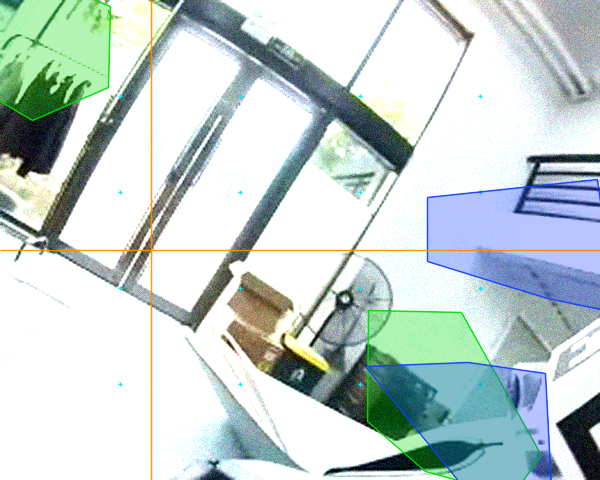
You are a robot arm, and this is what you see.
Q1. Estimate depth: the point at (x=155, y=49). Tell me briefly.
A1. Seen from the camera, the point at (x=155, y=49) lies at a depth of 2.69 metres.

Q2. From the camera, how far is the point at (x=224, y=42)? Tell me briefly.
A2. The point at (x=224, y=42) has a depth from the camera of 2.90 metres.

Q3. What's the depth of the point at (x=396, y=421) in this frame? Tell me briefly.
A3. The depth of the point at (x=396, y=421) is 2.78 metres.

